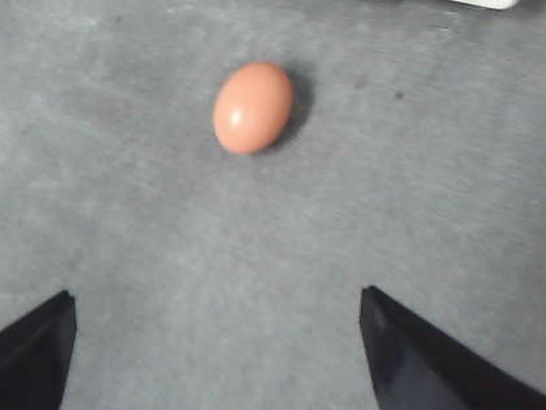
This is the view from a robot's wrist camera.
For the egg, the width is 1.7 in.
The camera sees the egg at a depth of 13.5 in.
